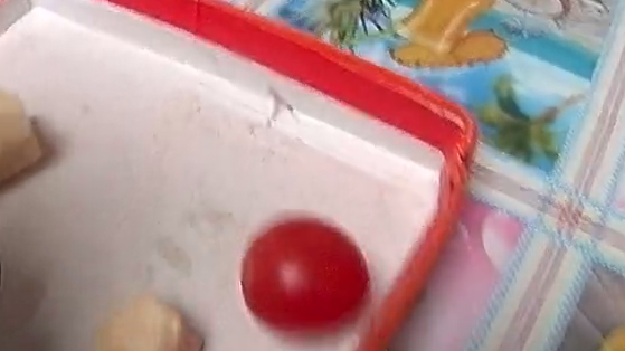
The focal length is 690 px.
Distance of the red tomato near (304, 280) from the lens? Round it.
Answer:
About 16 cm.
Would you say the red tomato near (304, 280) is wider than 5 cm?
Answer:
No.
